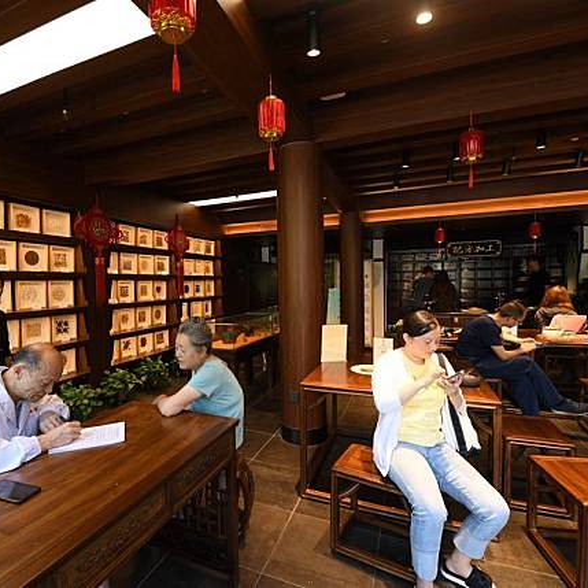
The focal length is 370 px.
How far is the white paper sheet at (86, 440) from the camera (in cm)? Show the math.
Edge pixels: (48, 451), (125, 438)
Real size ≈ 33.0 cm
Size in pixels = sqrt((125 - 48)^2 + (451 - 438)^2) = 78 px
Depth = focal length * real size / size in pixels = 370 * 33.0 / 78 = 156.5 cm
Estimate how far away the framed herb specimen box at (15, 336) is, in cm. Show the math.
Edge pixels: (11, 320), (13, 352)
Real size ≈ 34.4 cm
Size in pixels = sqrt((13 - 11)^2 + (352 - 320)^2) = 32 px
Depth = focal length * real size / size in pixels = 370 * 34.4 / 32 = 397.8 cm
